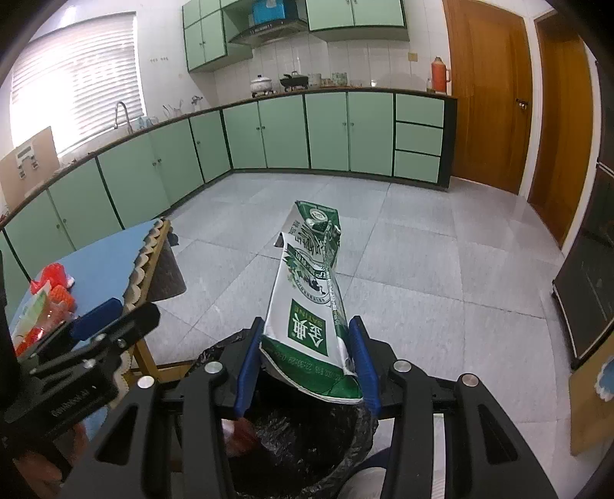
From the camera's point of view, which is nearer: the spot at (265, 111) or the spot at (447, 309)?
The spot at (447, 309).
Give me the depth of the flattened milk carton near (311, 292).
122 millimetres.
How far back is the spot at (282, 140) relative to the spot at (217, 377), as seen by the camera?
1885 millimetres.
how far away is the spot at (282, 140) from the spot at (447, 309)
1905 millimetres.
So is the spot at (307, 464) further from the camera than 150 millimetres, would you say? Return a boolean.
True
